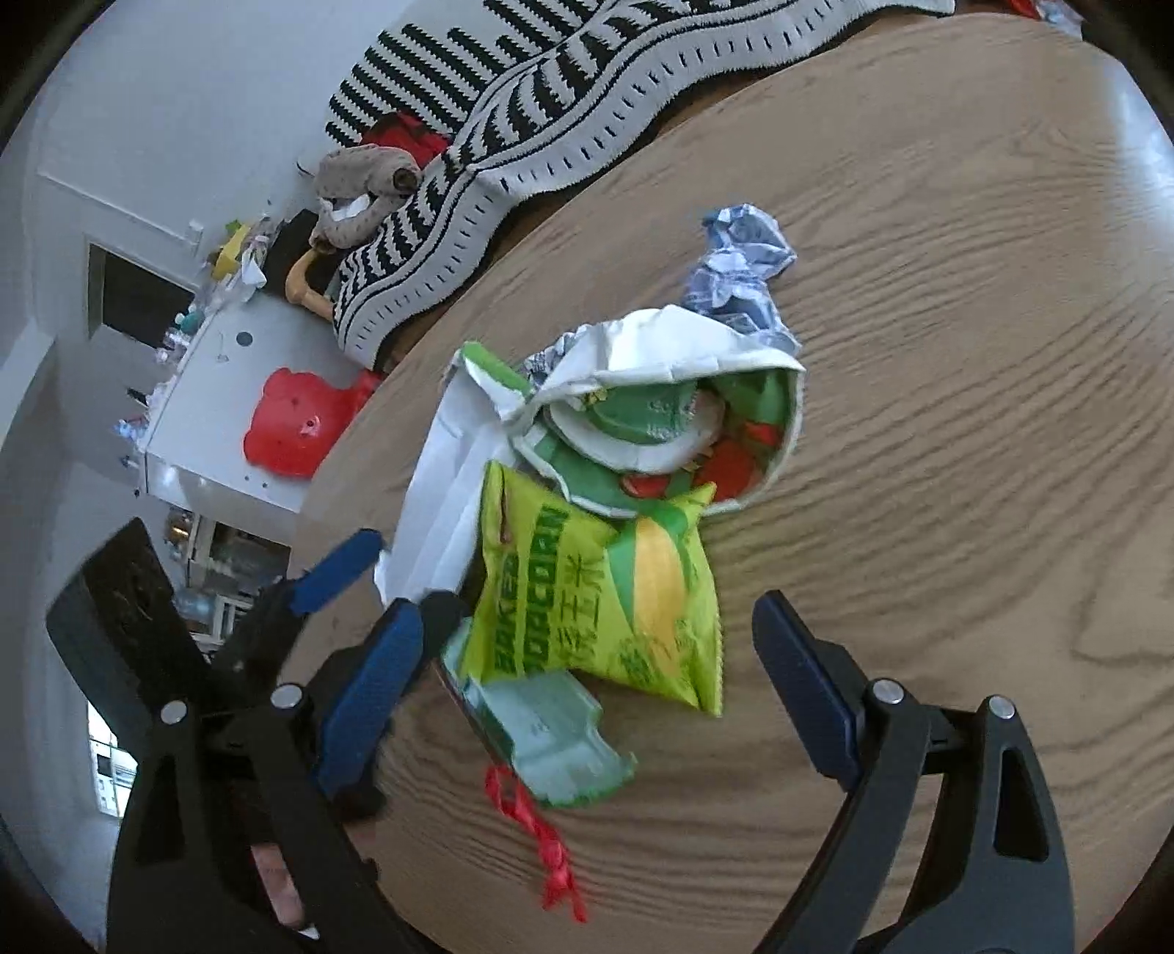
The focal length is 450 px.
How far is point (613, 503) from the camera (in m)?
0.152
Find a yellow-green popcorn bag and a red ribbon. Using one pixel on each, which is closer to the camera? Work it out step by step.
Yellow-green popcorn bag: pixel (585, 594), depth: about 12.8 cm
Red ribbon: pixel (515, 806), depth: about 15.9 cm
Comparison: 12.8 < 15.9
Closer: yellow-green popcorn bag
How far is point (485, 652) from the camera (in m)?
0.146
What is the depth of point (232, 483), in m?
1.022
